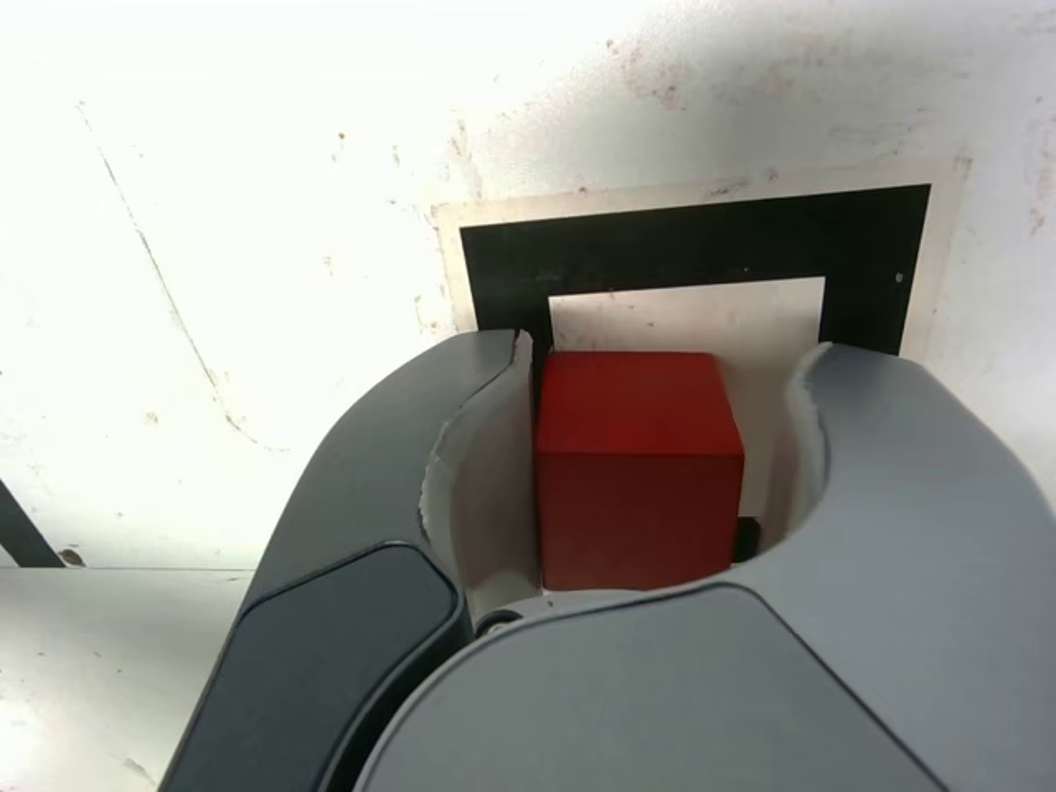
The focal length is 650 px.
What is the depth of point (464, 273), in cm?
15.0
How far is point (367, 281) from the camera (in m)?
0.155
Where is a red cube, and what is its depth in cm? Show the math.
Location: (636, 462)
Endpoints: (537, 471), (743, 471)
Span in pixels = 743 - 537 = 206 px
Physical span ≈ 3.9 cm
Depth = focal length · physical span / span in pixels = 650 · 3.9 / 206 = 12.3 cm
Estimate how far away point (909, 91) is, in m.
0.120
